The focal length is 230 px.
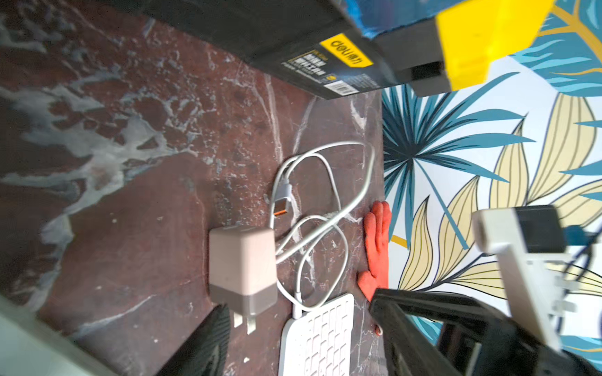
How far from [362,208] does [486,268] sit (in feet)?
0.923

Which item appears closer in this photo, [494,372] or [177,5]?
[177,5]

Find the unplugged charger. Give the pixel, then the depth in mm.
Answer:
(241,265), 134 mm

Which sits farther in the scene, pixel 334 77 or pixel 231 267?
pixel 334 77

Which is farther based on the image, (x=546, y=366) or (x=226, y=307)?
(x=546, y=366)

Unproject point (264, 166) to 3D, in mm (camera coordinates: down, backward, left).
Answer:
(-17, -199, 31)

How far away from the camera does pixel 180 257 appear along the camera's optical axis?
14.2cm

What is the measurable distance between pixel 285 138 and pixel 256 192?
6.0cm

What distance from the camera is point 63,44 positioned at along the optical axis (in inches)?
3.96

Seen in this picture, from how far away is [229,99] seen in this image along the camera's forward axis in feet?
0.557

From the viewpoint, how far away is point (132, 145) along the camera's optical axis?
0.398ft

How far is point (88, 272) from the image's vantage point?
10.8 centimetres

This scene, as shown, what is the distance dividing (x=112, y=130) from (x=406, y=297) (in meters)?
0.227

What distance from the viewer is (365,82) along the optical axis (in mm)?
215

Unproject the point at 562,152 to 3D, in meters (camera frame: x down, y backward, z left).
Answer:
(-0.054, -0.370, -0.426)

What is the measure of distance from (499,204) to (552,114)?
0.519ft

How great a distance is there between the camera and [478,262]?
17.56 inches

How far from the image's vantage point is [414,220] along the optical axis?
508 millimetres
